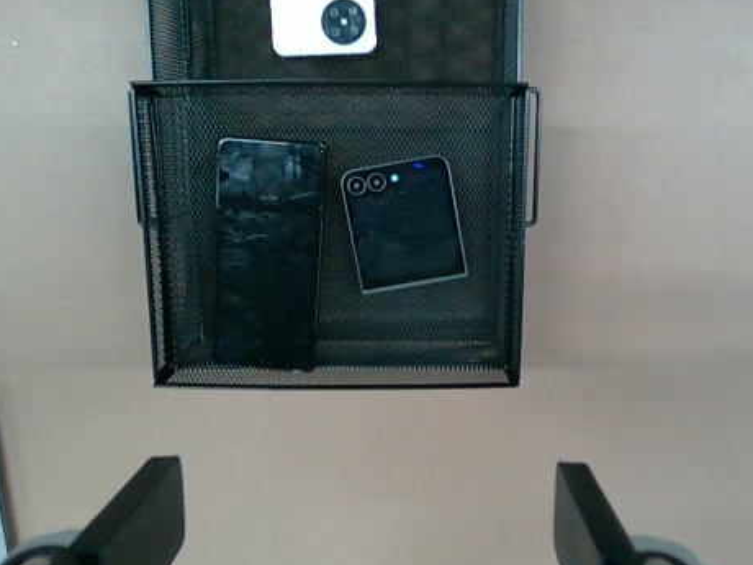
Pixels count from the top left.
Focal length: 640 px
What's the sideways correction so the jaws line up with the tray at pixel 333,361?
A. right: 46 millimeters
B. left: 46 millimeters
B
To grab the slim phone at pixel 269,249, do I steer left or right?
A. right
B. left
B
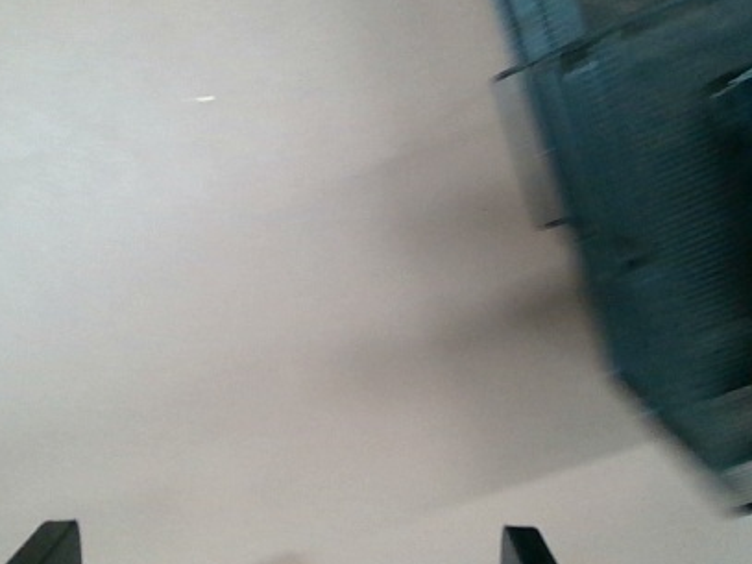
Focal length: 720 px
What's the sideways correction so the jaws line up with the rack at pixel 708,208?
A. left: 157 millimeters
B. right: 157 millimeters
B
